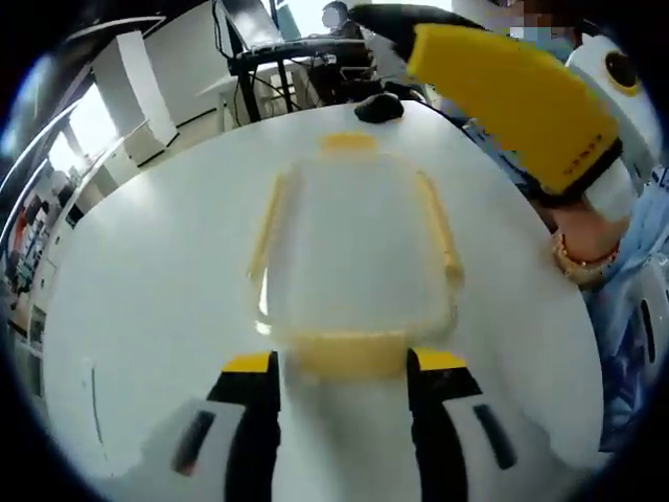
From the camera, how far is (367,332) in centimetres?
13.2

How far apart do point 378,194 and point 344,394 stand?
0.170 meters

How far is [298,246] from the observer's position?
0.176 metres

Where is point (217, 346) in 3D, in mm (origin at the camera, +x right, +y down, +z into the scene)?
(-89, 71, 132)

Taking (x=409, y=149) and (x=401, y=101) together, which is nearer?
(x=409, y=149)

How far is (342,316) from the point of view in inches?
5.50

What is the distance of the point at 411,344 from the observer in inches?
4.88

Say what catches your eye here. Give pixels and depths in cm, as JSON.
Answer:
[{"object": "storage box", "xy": [353, 260], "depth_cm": 16.3}]

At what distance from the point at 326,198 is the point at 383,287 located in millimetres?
102

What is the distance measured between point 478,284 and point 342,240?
0.113 metres

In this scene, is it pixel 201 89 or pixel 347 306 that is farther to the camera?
pixel 201 89

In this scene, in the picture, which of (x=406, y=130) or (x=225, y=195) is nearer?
(x=225, y=195)

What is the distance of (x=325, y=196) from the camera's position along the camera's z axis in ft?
0.680

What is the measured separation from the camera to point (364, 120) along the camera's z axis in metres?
0.306

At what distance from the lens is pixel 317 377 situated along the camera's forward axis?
0.388 ft

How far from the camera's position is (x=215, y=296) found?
6.13 inches

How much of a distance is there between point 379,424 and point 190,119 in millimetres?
5222

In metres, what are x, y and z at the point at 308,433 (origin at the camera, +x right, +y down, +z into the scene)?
(-0.019, 0.110, 0.097)
